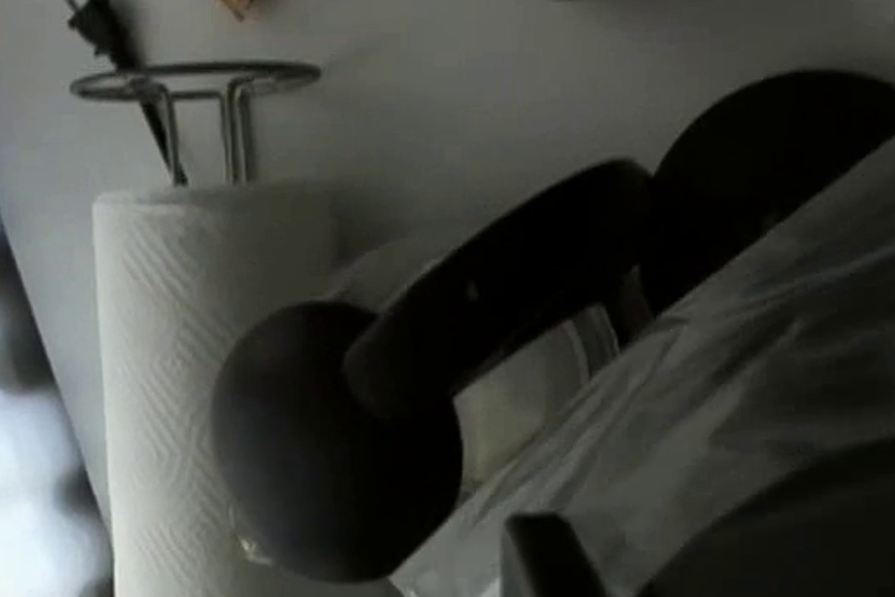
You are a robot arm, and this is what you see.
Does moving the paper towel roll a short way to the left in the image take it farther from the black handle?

Yes.

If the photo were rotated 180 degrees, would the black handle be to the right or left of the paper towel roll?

Left.

